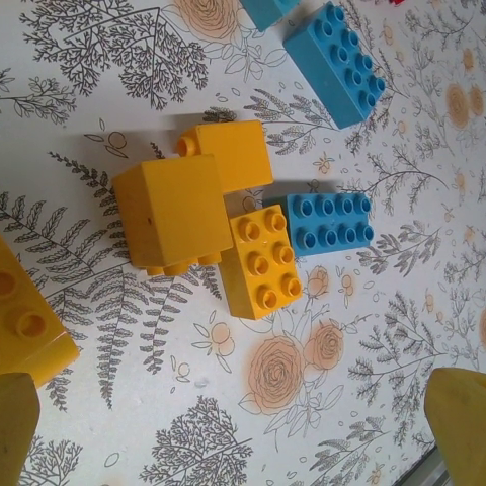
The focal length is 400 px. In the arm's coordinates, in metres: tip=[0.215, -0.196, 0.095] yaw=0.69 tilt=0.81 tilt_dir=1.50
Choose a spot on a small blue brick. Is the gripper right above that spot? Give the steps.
Small blue brick: at (324, 50)
Spot straight below the gripper: (113, 345)
Offset right in the image ≈ 0.108 m
Offset up in the image ≈ 0.151 m
Image right, in the arm's axes = (cos(yaw), sin(yaw)) = (cos(0.69), sin(0.69)) = (0.771, 0.637)
Image up, in the arm's axes = (-sin(yaw), cos(yaw)) = (-0.637, 0.771)
Move = offset right × image right + offset up × image up = 0.108 × (0.771, 0.637) + 0.151 × (-0.637, 0.771) = (-0.013, 0.185) m
Goal = tip + move = (0.215, -0.196) + (-0.013, 0.185) = (0.202, -0.011) m
Distance to move = √((-0.013)² + 0.185²) = 0.185 m
Lined up (within 0.02 m)? 0.185 ≥ 0.02, so no
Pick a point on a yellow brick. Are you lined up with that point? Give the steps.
Yellow brick: at (236, 144)
Spot straight below the gripper: (113, 345)
Offset right in the image ≈ 0.050 m
Offset up in the image ≈ 0.089 m
Image right, in the arm's axes = (cos(yaw), sin(yaw)) = (cos(0.69), sin(0.69)) = (0.771, 0.637)
Image up, in the arm's axes = (-sin(yaw), cos(yaw)) = (-0.637, 0.771)
Move = offset right × image right + offset up × image up = 0.050 × (0.771, 0.637) + 0.089 × (-0.637, 0.771) = (-0.018, 0.100) m
Goal = tip + move = (0.215, -0.196) + (-0.018, 0.100) = (0.197, -0.096) m
Distance to move = √((-0.018)² + 0.100²) = 0.102 m
Lined up (within 0.02 m)? 0.102 ≥ 0.02, so no
